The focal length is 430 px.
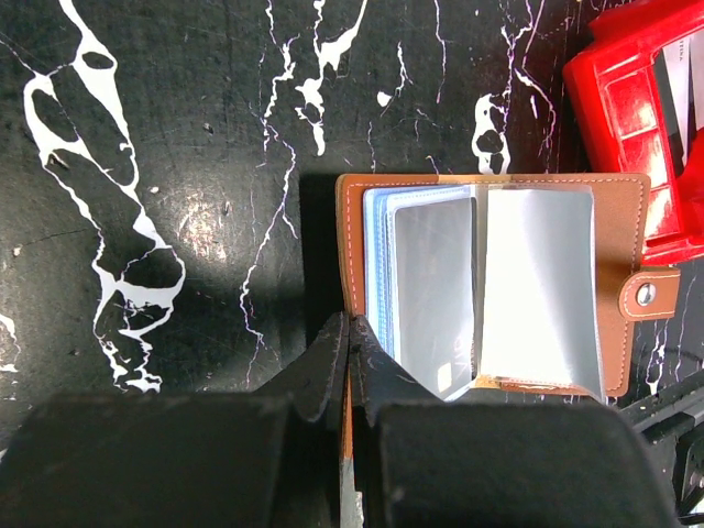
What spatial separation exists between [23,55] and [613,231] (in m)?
0.214

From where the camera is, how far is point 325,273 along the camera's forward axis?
0.166m

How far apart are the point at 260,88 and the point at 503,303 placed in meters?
0.131

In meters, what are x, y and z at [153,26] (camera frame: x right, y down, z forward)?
(-0.059, -0.071, 0.125)

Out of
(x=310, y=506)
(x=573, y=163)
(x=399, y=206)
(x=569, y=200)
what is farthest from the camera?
(x=573, y=163)

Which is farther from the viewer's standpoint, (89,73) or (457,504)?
(89,73)

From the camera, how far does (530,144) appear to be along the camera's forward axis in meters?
0.215

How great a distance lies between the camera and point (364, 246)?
5.79 inches

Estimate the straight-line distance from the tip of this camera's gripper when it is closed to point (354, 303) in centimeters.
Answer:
0.8

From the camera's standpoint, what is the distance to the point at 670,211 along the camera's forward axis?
21.4cm

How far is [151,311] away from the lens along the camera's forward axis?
13.6cm

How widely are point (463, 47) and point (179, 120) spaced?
12.5cm

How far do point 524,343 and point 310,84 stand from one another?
140 millimetres

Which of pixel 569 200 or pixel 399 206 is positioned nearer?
pixel 399 206

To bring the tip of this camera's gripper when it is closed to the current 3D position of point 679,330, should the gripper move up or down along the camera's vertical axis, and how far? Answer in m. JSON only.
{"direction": "down", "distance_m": 0.030}

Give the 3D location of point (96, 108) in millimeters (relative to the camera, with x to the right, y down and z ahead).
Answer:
(-73, -46, 121)

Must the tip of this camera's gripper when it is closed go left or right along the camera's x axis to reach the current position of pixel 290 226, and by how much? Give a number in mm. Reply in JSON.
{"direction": "left", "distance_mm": 21}

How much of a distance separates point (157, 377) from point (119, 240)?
4.6 centimetres

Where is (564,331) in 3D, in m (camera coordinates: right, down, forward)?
(0.091, 0.027, 0.183)

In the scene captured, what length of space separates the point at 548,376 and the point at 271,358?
0.122 m

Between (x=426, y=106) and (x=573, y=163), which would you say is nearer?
(x=426, y=106)

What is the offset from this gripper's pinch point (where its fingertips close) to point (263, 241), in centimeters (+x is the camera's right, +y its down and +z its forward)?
(-3.0, -2.9, 0.3)

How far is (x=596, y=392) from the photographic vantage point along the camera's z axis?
0.588 ft

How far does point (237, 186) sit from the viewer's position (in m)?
0.144

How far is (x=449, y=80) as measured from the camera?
0.183 meters

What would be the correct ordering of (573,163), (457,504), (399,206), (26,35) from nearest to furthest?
(457,504) → (26,35) → (399,206) → (573,163)

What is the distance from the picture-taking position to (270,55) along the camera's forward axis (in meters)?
0.144
